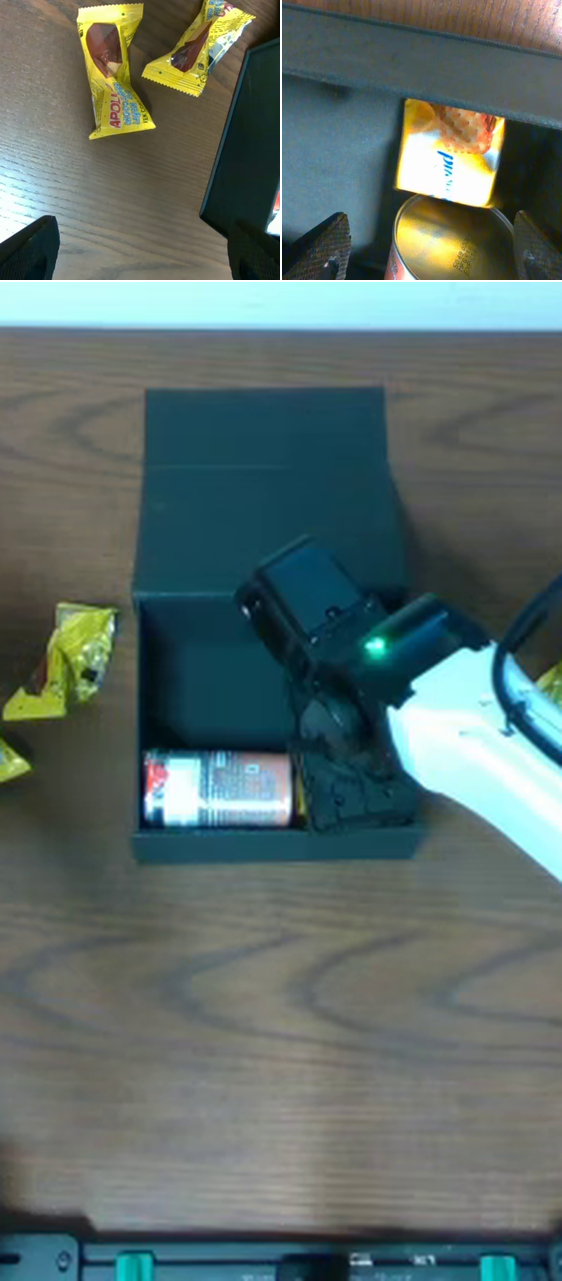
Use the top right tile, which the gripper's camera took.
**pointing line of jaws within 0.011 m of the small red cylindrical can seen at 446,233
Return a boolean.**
False

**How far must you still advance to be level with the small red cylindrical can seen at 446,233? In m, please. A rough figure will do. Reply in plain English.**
Looks like 0.02 m.

